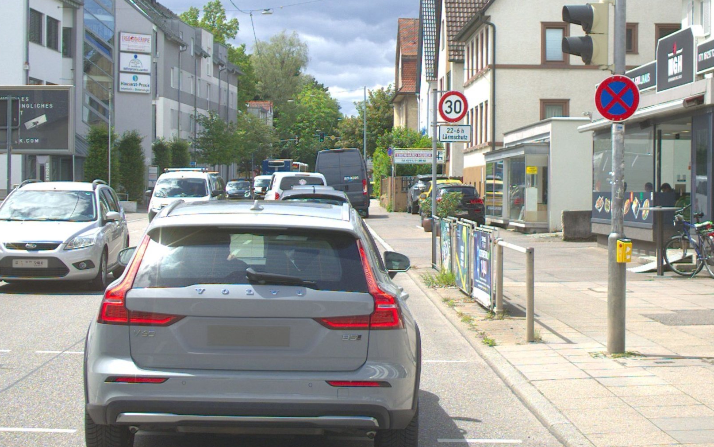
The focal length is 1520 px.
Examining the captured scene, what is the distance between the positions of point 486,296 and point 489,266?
0.38 metres

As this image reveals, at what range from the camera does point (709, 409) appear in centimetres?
1054

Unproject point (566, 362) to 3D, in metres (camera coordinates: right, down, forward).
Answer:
(1.83, 1.20, 13.27)

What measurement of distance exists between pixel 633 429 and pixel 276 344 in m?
3.20

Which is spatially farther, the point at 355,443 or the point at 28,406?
the point at 28,406

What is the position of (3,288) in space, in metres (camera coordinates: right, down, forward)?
(-4.95, 0.90, 21.20)

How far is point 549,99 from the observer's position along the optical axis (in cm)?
5653

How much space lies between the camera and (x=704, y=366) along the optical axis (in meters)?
12.8

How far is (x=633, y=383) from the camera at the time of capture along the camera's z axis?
11875mm

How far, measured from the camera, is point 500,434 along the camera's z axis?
9.88m

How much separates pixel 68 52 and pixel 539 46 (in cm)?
2807

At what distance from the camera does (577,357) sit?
44.9ft

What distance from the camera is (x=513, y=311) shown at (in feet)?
56.4

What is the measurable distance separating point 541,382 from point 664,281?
12.1 m

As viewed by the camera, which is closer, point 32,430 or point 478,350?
point 32,430

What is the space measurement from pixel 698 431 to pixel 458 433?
1533 millimetres

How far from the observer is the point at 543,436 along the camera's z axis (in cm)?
984

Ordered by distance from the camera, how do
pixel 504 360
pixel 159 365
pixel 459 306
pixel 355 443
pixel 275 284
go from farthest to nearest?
pixel 459 306 > pixel 504 360 > pixel 275 284 > pixel 355 443 > pixel 159 365

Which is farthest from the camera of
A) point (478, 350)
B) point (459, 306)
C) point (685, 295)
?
point (685, 295)

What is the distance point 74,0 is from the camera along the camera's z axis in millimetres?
75898

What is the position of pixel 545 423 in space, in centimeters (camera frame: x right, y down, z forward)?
(129, 135, 1036)

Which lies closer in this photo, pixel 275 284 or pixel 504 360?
pixel 275 284

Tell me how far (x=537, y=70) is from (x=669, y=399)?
152 ft
